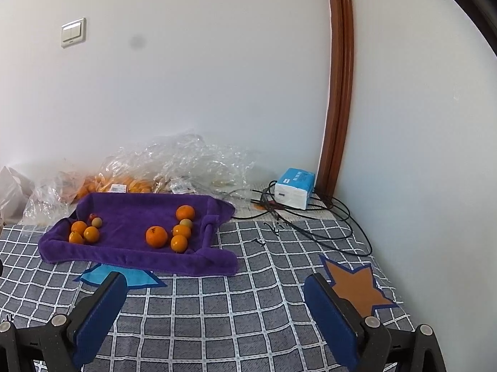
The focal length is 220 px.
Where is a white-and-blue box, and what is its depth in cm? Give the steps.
Position in the image: (294, 187)
Edges: (276, 182), (312, 192)
Apparent span = sqrt((312 - 276)^2 + (192 - 182)^2) = 37 px
True span ≈ 9.5 cm
Distance = focal length * true span / apparent span = 220 * 9.5 / 37 = 56.5 cm
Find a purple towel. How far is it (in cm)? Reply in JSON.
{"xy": [128, 215], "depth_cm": 49.9}
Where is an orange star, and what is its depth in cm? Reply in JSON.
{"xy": [355, 286], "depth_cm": 32.6}
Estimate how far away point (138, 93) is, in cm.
53.1
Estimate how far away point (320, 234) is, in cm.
45.9
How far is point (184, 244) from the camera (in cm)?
39.5
